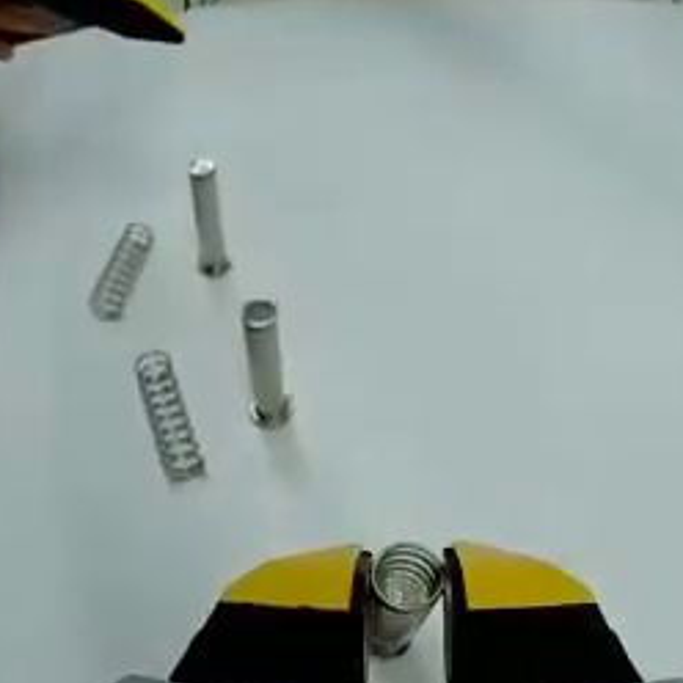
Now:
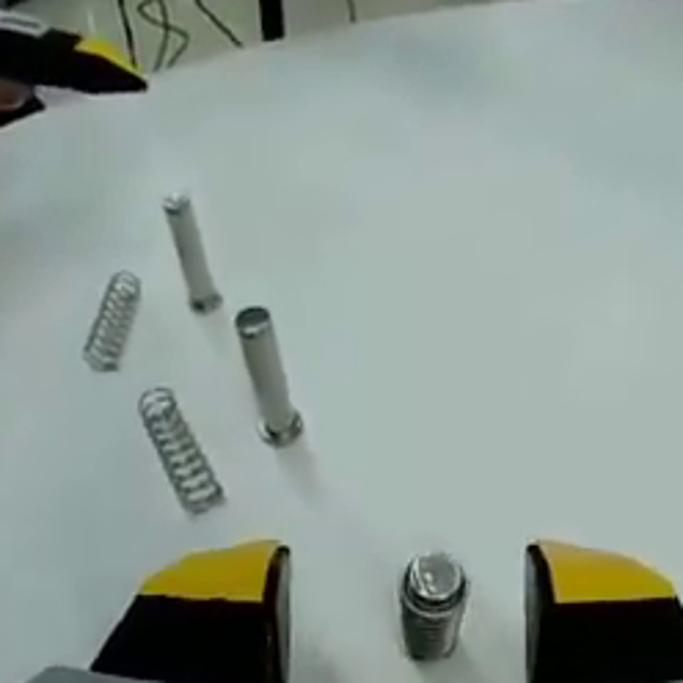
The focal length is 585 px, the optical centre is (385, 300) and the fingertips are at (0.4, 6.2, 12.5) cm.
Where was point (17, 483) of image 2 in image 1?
[8, 424]
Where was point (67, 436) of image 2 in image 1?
[62, 385]
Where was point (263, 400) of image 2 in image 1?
[257, 381]
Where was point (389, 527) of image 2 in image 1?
[362, 523]
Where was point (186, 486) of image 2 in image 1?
[172, 452]
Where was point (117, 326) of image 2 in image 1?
[124, 276]
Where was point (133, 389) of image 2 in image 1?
[132, 346]
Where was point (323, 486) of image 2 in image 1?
[307, 471]
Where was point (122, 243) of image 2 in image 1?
[141, 187]
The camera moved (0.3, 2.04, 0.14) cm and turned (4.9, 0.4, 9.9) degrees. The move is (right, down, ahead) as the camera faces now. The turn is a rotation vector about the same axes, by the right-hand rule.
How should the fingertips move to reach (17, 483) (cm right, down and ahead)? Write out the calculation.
In image 1: (8, 424)
Lens distortion: large, but it mostly cancels out here
Corrected for the turn = (8, 424) rotated by (-4.9, -0.4, -9.9) degrees = (24, 544)
Disparity in y = 544 - 483 = 61 px
Pixels from centre = 544 - 300 = 244 px
Depth = (focal length · move down - pixels from centre · move ahead) / disparity = (585 · 2.04 - 244 · 0.14) / 61 = (1193.4 - 34.16) / 61 = 1159.24 / 61 = 19.0 cm
Right of the camera ≈ -14.5 cm
Down from the camera ≈ 7.2 cm
From the fingertips = (right, down, depth) - fingertips = (-14.5, 7.2, 19.0) - (0.4, 6.2, 12.5) = (-14.9, 1.0, 6.5) cm
Between the fingers? no
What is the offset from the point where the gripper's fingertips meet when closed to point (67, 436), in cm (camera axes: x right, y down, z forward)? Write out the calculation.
In image 1: (62, 385)
Lens distortion: large, but it mostly cancels out here
Corrected for the turn = (62, 385) rotated by (-4.9, -0.4, -9.9) degrees = (74, 493)
Disparity in y = 493 - 436 = 57 px
Pixels from centre = 493 - 300 = 193 px
Depth = (focal length · move down - pixels from centre · move ahead) / disparity = (585 · 2.04 - 193 · 0.14) / 57 = (1193.4 - 27.02) / 57 = 1166.38 / 57 = 20.5 cm
Right of the camera ≈ -12.8 cm
Down from the camera ≈ 5.4 cm
From the fingertips = (right, down, depth) - fingertips = (-12.8, 5.4, 20.5) - (0.4, 6.2, 12.5) = (-13.2, -0.8, 8.0) cm
Between the fingers? no
